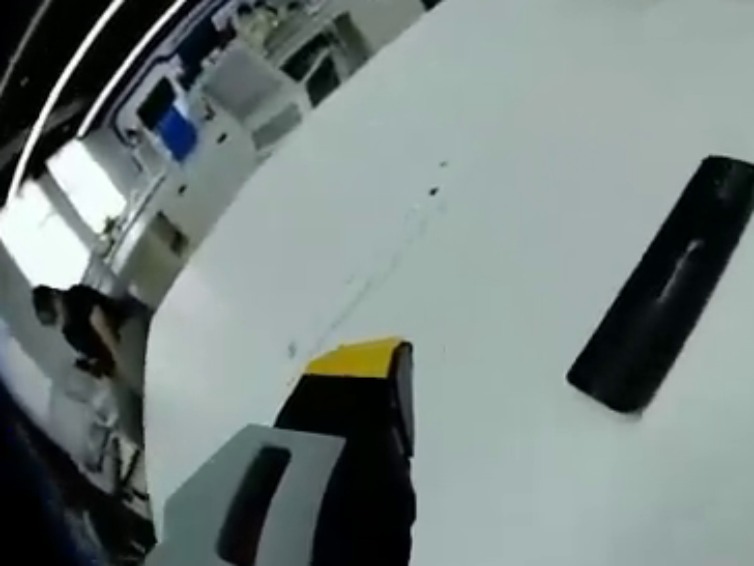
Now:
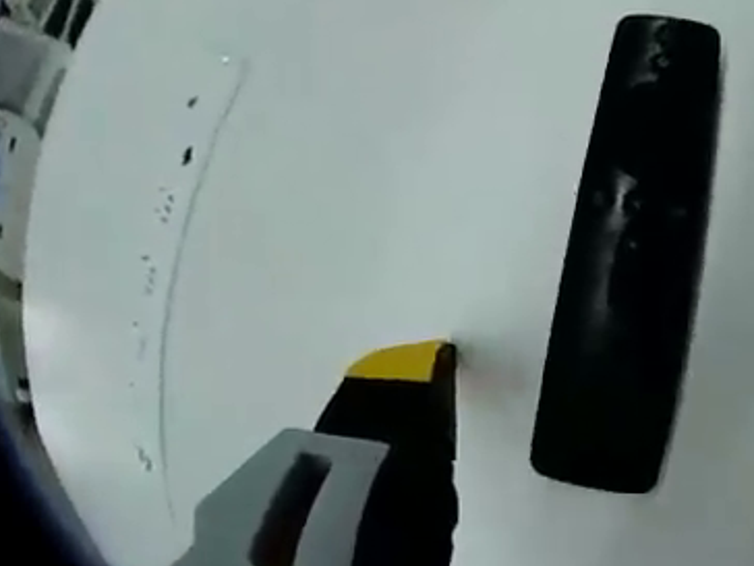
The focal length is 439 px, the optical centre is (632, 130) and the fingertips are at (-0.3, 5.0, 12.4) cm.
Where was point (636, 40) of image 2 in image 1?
[709, 169]
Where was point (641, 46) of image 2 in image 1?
[710, 172]
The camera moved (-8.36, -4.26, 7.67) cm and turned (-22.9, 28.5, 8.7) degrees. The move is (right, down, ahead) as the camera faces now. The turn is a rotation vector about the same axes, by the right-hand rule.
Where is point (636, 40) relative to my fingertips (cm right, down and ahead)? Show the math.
Match in image 1: (709, 169)
Lens distortion: small
With the camera's turn undone = (709, 169) rotated by (22.9, -28.5, -8.7) degrees = (471, -12)
Disparity in x = 471 - 636 = -165 px
Pixels from centre = 471 - 632 = -161 px
Depth = (focal length * move right - pixels from centre * move ahead) / disparity = (439 * (-8.36) - (-161) * 7.67) / (-165) = (-3670.04 - (-1234.87)) / (-165) = -2435.17 / (-165) = 14.8 cm
Right of the camera = (x - centre x) * depth / focal length = (636 - 632) * 14.8 / 439 = 0.1 cm
Down from the camera = (y - centre y) * depth / focal length = (40 - 130) * 14.8 / 439 = -3.0 cm
Offset = (right, down, depth) - fingertips = (0.1, -3.0, 14.8) - (-0.3, 5.0, 12.4) = (0.4, -8.0, 2.4) cm
Between the fingers? no
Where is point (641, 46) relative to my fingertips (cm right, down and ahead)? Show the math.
Match in image 1: (710, 172)
Lens distortion: small
With the camera's turn undone = (710, 172) rotated by (22.9, -28.5, -8.7) degrees = (473, -8)
Disparity in x = 473 - 641 = -168 px
Pixels from centre = 473 - 632 = -159 px
Depth = (focal length * move right - pixels from centre * move ahead) / disparity = (439 * (-8.36) - (-159) * 7.67) / (-168) = (-3670.04 - (-1219.53)) / (-168) = -2450.51 / (-168) = 14.6 cm
Right of the camera = (x - centre x) * depth / focal length = (641 - 632) * 14.6 / 439 = 0.3 cm
Down from the camera = (y - centre y) * depth / focal length = (46 - 130) * 14.6 / 439 = -2.8 cm
Offset = (right, down, depth) - fingertips = (0.3, -2.8, 14.6) - (-0.3, 5.0, 12.4) = (0.6, -7.8, 2.2) cm
Between the fingers? no
